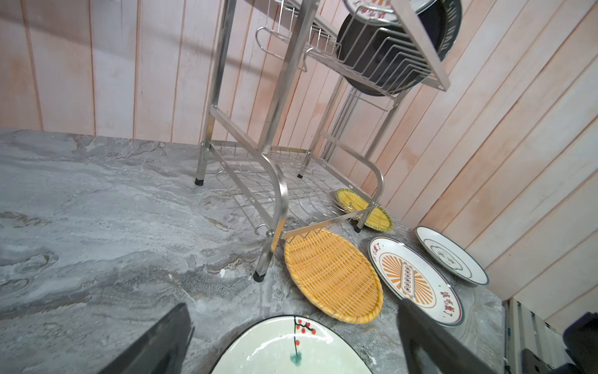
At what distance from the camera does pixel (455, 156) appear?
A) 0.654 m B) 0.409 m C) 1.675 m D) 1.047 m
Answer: A)
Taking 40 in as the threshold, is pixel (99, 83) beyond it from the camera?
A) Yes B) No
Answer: B)
